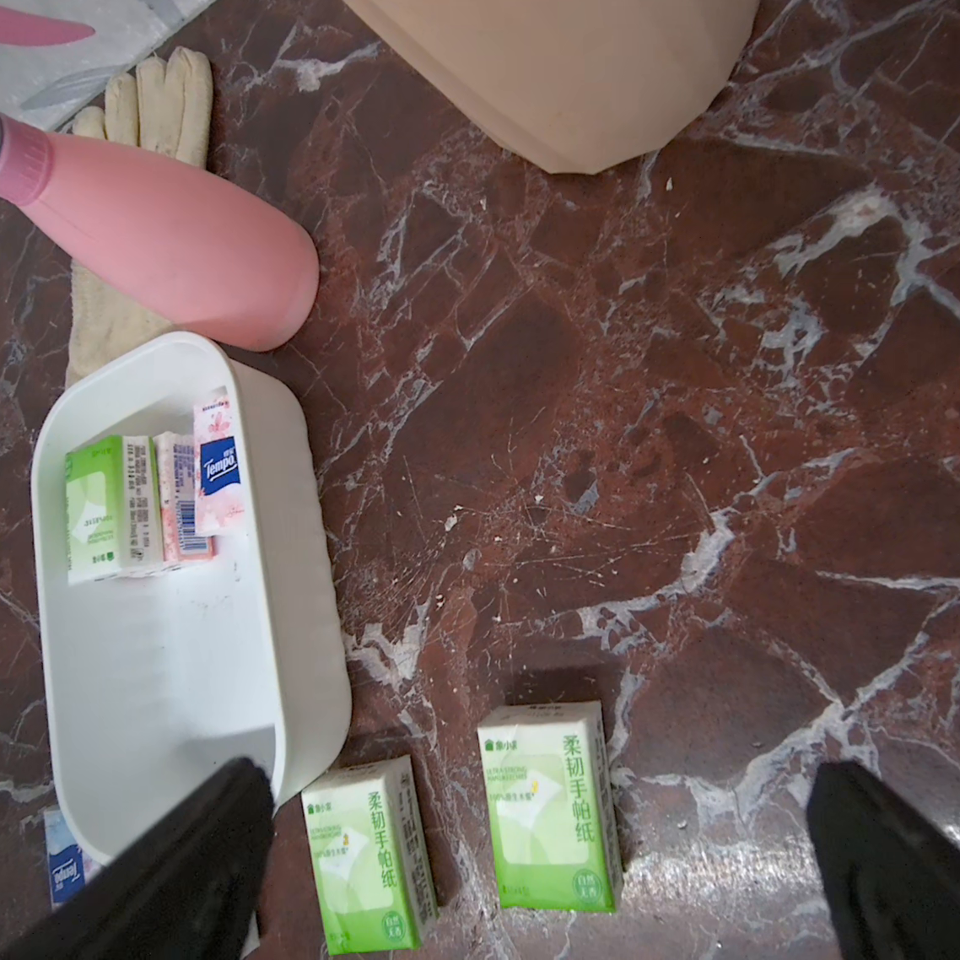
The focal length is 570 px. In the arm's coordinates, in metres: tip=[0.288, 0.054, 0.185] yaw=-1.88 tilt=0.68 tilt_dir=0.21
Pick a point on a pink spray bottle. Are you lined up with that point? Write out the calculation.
Pink spray bottle: pixel (178, 237)
Going straight down, the gripper lands at: (687, 620)
Error right in the picture ~ -0.233 m
Error up in the picture ~ 0.170 m
Picture right, in the arm's axes = (cos(yaw), sin(yaw)) = (cos(-1.88), sin(-1.88)) = (-0.304, -0.953)
Picture up, in the arm's axes = (-sin(yaw), cos(yaw)) = (0.953, -0.304)
Move = error right * picture right + error up * picture up = -0.233 * (-0.304, -0.953) + 0.170 * (0.953, -0.304) = (0.233, 0.170) m
New position = tip + move = (0.288, 0.054) + (0.233, 0.170) = (0.521, 0.224) m
Length of the move = sqrt(0.233**2 + 0.170**2) = 0.288 m
Lined up (within 0.02 m)? 0.288 >= 0.02, so no
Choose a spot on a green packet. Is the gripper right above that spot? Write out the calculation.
Green packet: pixel (369, 856)
Going straight down, the gripper lands at: (687, 620)
Error right in the picture ~ -0.149 m
Error up in the picture ~ -0.111 m
Picture right, in the arm's axes = (cos(yaw), sin(yaw)) = (cos(-1.88), sin(-1.88)) = (-0.304, -0.953)
Picture up, in the arm's axes = (-sin(yaw), cos(yaw)) = (0.953, -0.304)
Move = error right * picture right + error up * picture up = -0.149 * (-0.304, -0.953) + (-0.111) * (0.953, -0.304) = (-0.060, 0.176) m
New position = tip + move = (0.288, 0.054) + (-0.060, 0.176) = (0.228, 0.230) m
Length of the move = sqrt((-0.060)**2 + 0.176**2) = 0.186 m
Lined up (within 0.02 m)? 0.186 >= 0.02, so no
